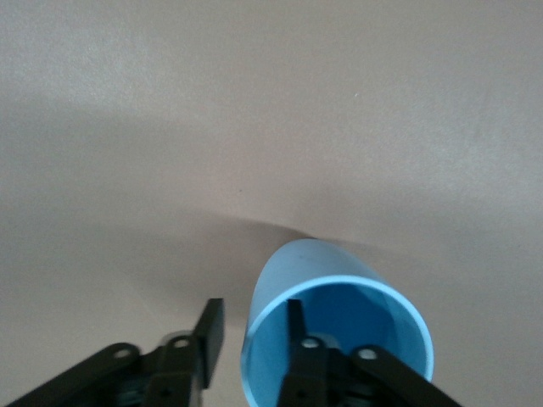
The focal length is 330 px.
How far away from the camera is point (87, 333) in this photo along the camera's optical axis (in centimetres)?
23.4

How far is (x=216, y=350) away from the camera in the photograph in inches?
5.71

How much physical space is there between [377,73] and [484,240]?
13.5 centimetres

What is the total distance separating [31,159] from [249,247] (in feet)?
0.497

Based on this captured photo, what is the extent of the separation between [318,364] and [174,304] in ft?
0.496

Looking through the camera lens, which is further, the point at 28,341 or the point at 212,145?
the point at 28,341

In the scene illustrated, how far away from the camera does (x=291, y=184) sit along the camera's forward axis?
21.6 cm

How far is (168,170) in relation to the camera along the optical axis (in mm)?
213

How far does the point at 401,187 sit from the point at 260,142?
3.84 inches

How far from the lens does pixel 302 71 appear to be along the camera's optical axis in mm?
202

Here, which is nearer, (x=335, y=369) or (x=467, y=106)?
(x=335, y=369)

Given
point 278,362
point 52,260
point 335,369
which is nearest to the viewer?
point 335,369

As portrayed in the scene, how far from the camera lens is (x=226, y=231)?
0.726 ft

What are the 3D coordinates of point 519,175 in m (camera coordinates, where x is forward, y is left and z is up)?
(0.217, -0.164, 0.021)

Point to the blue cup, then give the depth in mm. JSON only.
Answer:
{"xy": [335, 297], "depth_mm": 224}

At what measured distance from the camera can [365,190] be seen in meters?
0.217

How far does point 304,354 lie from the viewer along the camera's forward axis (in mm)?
113

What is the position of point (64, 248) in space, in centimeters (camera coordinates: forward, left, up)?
(22.2, 14.2, -2.8)
